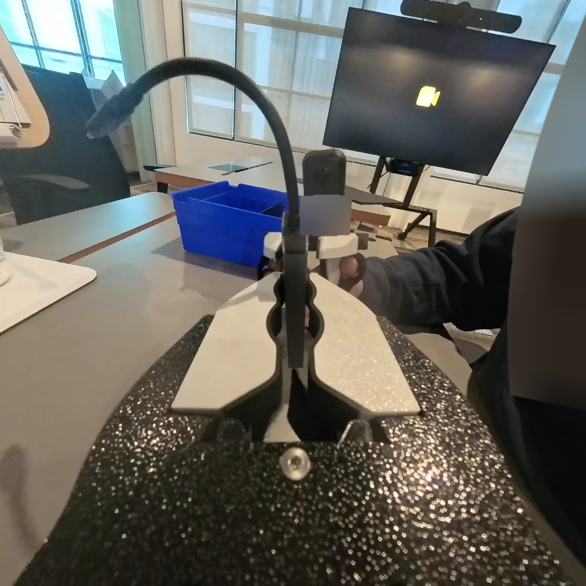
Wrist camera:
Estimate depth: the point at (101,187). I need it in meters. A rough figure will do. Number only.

1.06

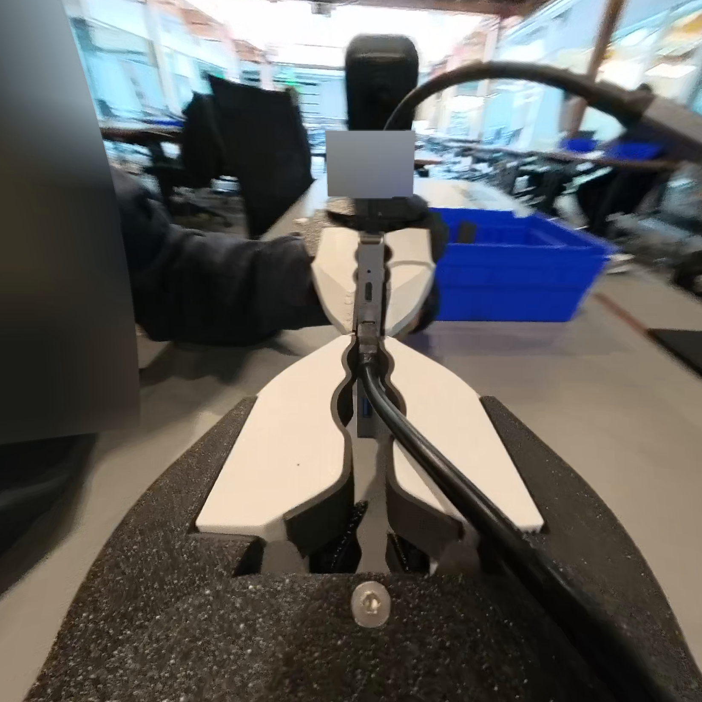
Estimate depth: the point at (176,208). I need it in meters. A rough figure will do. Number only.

3.63

